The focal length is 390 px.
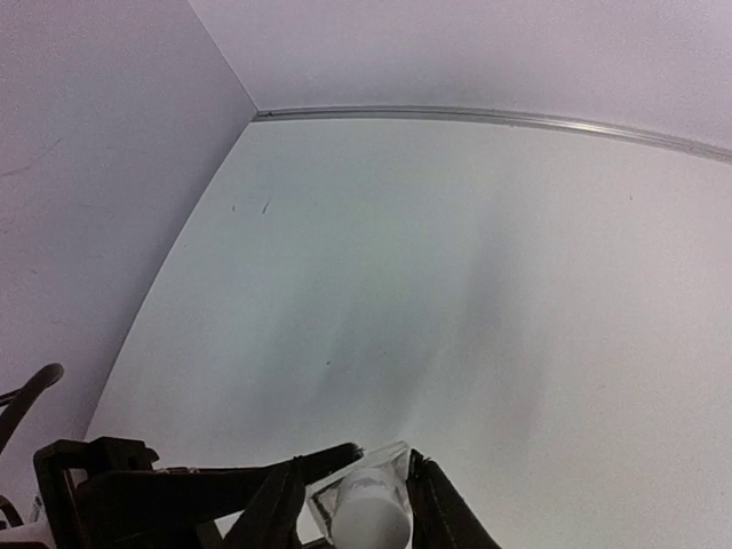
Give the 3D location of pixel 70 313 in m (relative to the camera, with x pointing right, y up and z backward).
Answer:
(-0.413, -0.055, -0.461)

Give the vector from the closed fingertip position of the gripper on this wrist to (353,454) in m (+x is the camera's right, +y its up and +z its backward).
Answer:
(-0.003, -0.002, -0.015)

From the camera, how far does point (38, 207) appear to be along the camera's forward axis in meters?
0.397

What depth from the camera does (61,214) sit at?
1.411ft

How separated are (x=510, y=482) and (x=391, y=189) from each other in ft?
1.206

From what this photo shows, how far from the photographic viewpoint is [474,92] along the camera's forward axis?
0.520 metres

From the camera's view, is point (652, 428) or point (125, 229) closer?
point (652, 428)

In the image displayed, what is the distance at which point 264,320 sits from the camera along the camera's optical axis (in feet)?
1.522

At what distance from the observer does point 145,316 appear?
54.0 cm

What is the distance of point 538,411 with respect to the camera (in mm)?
321

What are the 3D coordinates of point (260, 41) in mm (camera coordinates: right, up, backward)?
(-162, 388, -562)

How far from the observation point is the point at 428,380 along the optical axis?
370 mm

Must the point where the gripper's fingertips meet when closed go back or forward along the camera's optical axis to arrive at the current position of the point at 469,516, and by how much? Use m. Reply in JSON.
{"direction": "back", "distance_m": 0.028}

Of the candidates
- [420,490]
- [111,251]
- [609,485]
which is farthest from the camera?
[111,251]

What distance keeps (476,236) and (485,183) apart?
0.078m

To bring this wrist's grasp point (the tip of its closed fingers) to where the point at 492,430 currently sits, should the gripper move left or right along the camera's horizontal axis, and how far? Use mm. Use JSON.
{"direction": "right", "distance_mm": 120}

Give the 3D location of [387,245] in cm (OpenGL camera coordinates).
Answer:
(3.4, 3.6, -46.0)

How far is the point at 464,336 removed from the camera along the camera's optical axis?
1.242 ft

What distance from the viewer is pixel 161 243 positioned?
59.3cm

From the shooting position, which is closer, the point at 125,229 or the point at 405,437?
the point at 405,437

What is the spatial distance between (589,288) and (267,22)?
58.5cm

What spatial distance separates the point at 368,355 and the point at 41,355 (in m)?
0.455

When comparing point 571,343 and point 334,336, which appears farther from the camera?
point 334,336

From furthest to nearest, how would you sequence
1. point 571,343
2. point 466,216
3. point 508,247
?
point 466,216 → point 508,247 → point 571,343

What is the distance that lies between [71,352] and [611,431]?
676 mm

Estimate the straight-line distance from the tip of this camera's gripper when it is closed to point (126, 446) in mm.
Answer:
93

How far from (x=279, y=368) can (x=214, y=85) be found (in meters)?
0.518
